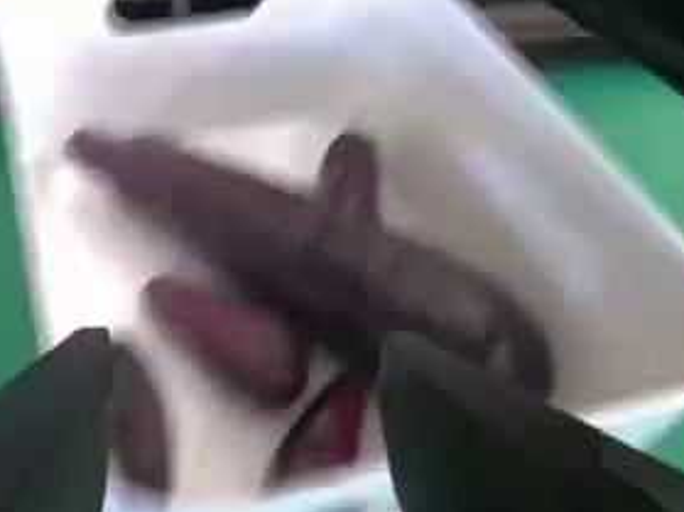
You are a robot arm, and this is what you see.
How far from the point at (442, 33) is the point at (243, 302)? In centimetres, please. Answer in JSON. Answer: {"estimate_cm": 10.1}
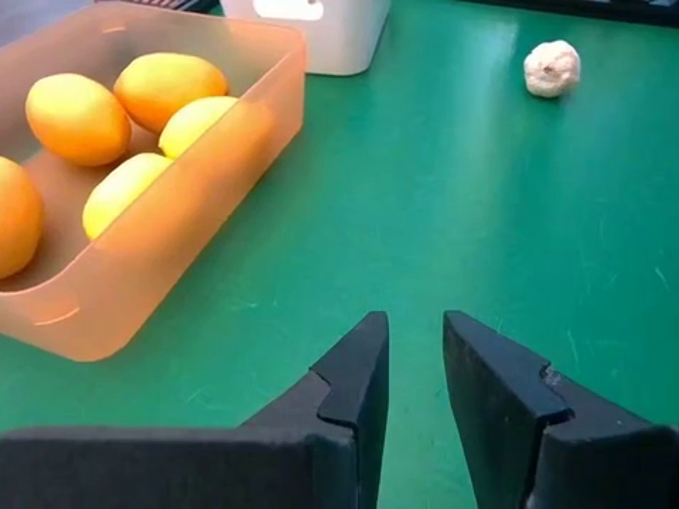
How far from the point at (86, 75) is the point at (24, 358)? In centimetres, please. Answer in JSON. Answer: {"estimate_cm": 24.2}
